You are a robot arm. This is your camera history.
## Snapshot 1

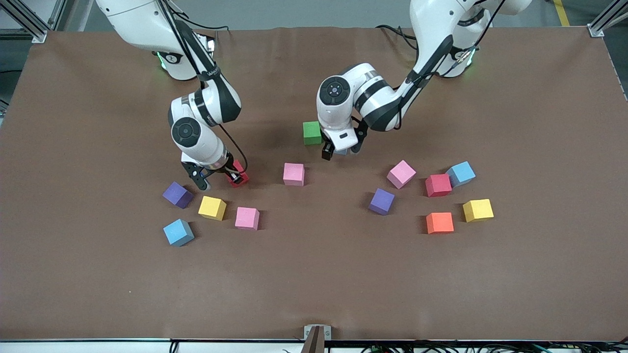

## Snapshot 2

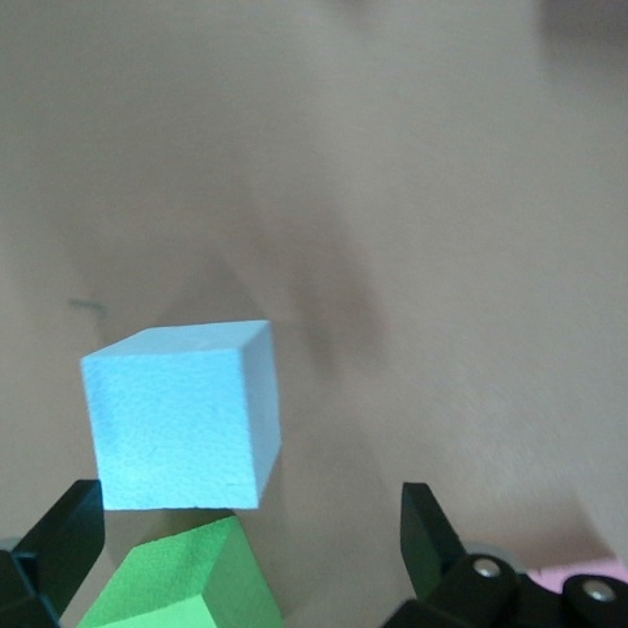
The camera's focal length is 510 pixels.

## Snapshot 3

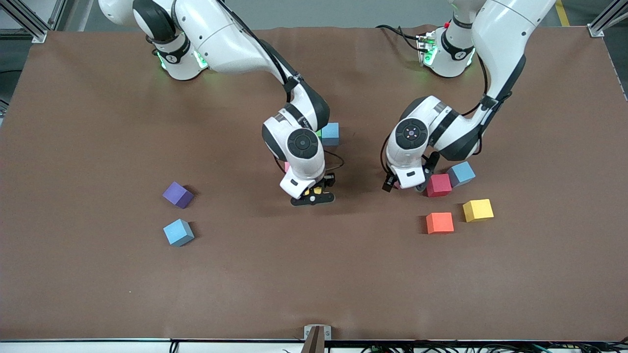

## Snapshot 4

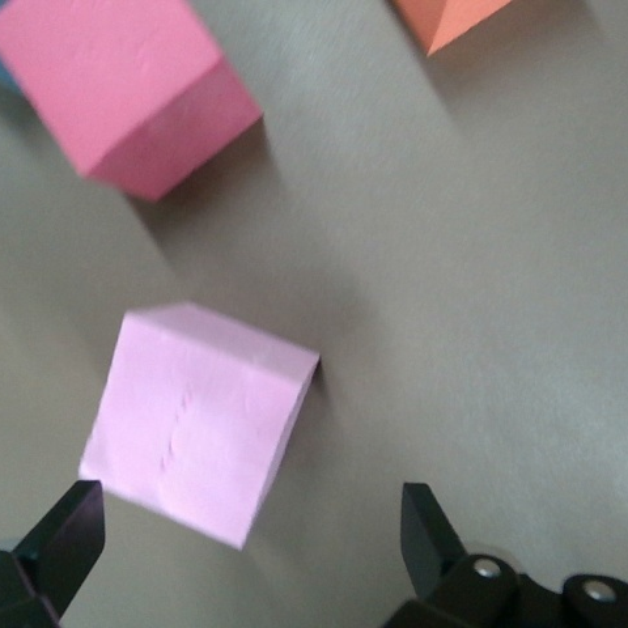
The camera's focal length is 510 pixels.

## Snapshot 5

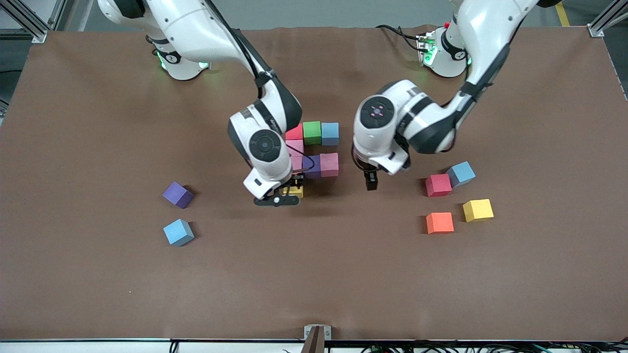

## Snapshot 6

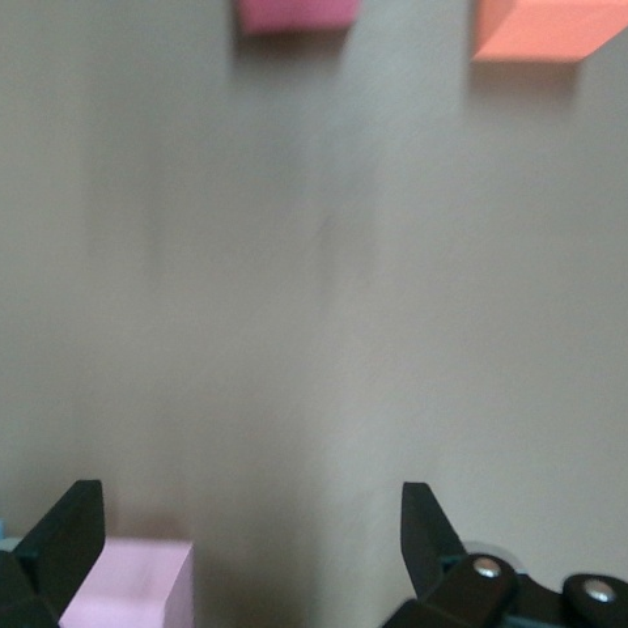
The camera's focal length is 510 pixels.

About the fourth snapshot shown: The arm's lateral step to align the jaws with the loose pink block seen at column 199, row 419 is 1.7 cm left.
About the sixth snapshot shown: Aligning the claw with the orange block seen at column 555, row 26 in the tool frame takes 14.2 cm right and 19.7 cm up.
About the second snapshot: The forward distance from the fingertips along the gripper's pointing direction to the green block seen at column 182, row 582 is 3.7 cm.
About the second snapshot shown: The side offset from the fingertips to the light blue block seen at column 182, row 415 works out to 2.4 cm left.
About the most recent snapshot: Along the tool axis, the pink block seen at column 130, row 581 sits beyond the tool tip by 9.6 cm.
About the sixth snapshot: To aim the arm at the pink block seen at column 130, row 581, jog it 7.2 cm left and 8.6 cm down.
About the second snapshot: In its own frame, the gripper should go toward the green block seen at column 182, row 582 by 3.1 cm left and 4.8 cm down.
